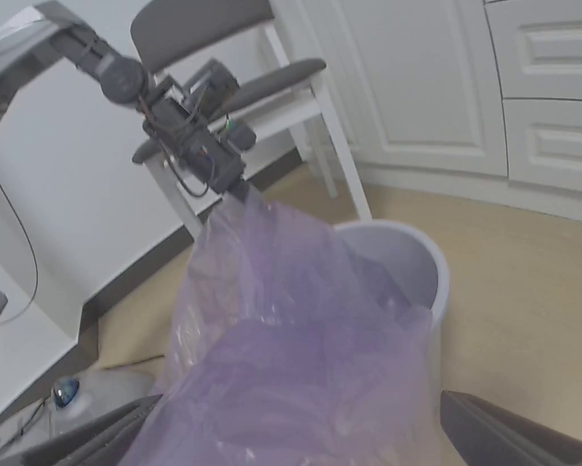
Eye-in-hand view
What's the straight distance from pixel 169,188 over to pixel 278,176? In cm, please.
87.2 centimetres

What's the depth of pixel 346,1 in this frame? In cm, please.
59.0 centimetres

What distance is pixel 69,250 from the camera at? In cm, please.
95.9 centimetres

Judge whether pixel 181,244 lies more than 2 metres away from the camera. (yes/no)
No

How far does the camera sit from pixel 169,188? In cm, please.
54.5 centimetres

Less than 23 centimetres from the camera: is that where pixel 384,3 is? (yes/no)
No

